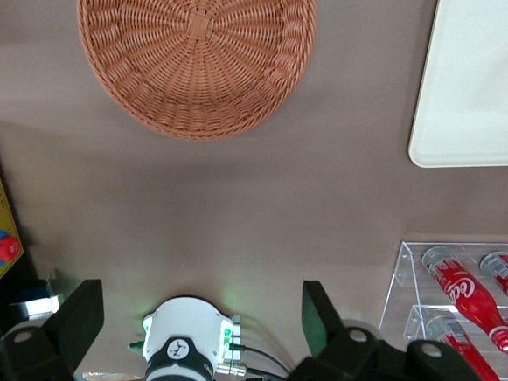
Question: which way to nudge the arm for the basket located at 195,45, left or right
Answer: Left.

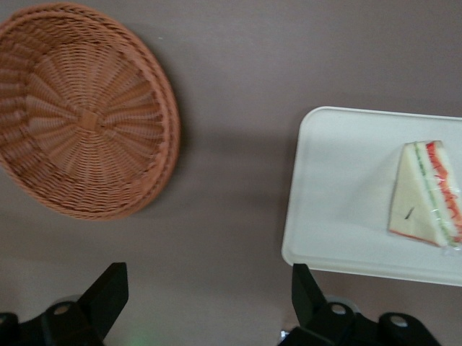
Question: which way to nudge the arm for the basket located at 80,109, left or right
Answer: Left.

